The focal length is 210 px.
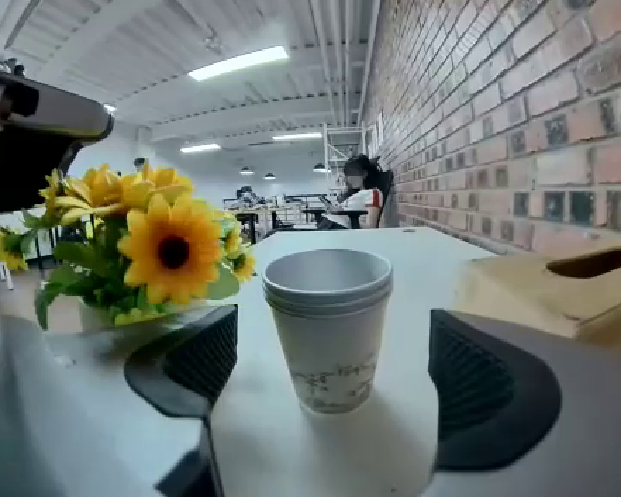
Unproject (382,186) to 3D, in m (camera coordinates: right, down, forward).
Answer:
(0.494, -0.418, 1.360)

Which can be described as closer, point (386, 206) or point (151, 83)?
point (386, 206)

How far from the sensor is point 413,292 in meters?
0.297

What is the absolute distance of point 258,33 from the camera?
1.678 m

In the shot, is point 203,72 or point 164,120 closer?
point 203,72

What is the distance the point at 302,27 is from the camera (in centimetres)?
162.2

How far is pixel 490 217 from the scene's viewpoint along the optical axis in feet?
1.240

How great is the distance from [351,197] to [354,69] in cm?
255.0

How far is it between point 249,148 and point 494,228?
521.5cm

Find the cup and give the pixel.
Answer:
(330, 327)

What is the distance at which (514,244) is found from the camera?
309mm

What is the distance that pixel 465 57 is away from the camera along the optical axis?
12.27 inches

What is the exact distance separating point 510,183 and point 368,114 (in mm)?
2485

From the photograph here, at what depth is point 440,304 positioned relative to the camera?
0.250m

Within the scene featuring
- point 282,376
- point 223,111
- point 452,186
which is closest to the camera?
point 282,376

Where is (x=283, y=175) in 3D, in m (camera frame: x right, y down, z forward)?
(-0.654, -1.706, 4.793)

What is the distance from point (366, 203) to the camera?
131.5 centimetres

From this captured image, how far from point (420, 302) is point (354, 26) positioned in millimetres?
2880
